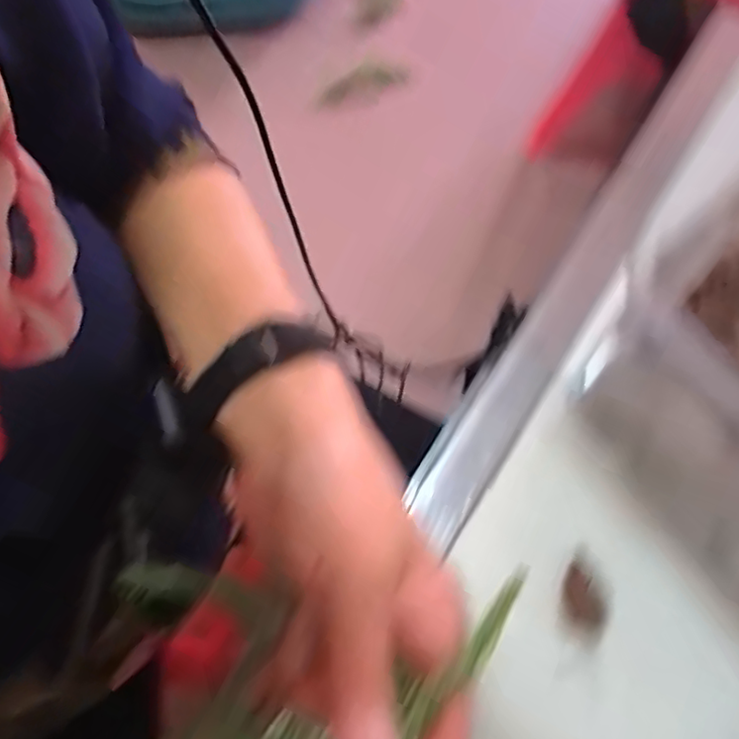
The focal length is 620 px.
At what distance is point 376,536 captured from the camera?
0.649 ft

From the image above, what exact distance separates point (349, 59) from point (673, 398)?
4.838 feet

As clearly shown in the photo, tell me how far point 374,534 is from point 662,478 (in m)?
0.20

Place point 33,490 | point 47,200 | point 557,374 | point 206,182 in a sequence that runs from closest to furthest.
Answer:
point 47,200 < point 33,490 < point 206,182 < point 557,374

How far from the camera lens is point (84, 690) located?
33.6 cm

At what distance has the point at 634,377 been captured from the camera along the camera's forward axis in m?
0.33

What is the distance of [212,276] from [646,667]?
0.941 ft

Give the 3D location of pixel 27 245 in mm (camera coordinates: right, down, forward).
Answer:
(-123, -45, 223)

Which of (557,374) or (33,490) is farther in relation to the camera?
(557,374)

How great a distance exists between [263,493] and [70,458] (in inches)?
4.30

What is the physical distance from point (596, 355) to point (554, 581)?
12.1cm

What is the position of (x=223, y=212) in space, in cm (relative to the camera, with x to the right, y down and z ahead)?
(-6.9, -7.5, 29.5)

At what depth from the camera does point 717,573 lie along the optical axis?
12.48 inches

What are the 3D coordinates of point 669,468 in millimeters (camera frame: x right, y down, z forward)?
(157, 52, 325)

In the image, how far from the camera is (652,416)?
1.065ft

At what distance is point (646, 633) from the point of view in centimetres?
31.5

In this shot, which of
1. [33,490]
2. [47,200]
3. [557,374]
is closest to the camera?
[47,200]

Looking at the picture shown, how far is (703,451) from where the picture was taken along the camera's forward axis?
318mm

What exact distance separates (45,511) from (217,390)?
0.10 meters

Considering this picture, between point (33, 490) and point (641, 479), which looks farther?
point (641, 479)

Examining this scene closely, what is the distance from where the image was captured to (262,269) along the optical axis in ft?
0.95

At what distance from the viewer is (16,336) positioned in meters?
0.22

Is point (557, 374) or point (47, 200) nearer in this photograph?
point (47, 200)
